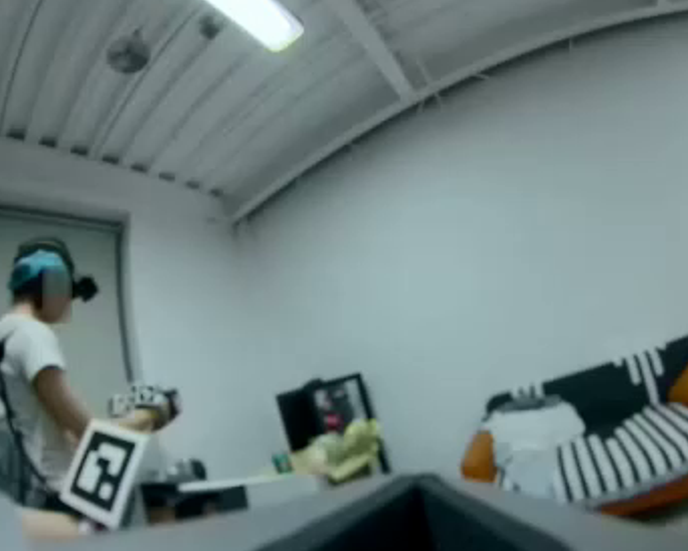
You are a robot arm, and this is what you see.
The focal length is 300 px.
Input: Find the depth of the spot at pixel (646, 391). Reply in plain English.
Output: From the lens, the spot at pixel (646, 391) is about 3.2 ft away.
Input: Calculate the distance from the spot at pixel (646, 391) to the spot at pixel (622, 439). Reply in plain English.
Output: The 3D distance between the spot at pixel (646, 391) and the spot at pixel (622, 439) comes to 1.3 ft.
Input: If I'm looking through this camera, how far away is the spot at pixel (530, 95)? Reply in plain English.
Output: The spot at pixel (530, 95) lies at roughly 5.5 ft from the camera.
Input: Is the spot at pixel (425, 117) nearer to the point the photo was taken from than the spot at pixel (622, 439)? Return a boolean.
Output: false
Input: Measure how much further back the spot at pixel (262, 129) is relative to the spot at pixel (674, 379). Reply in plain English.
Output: Relative to the spot at pixel (674, 379), the spot at pixel (262, 129) is further back by 4.6 ft.
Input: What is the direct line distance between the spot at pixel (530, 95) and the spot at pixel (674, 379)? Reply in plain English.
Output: Measured in 3D, the distance from the spot at pixel (530, 95) to the spot at pixel (674, 379) is 6.4 ft.
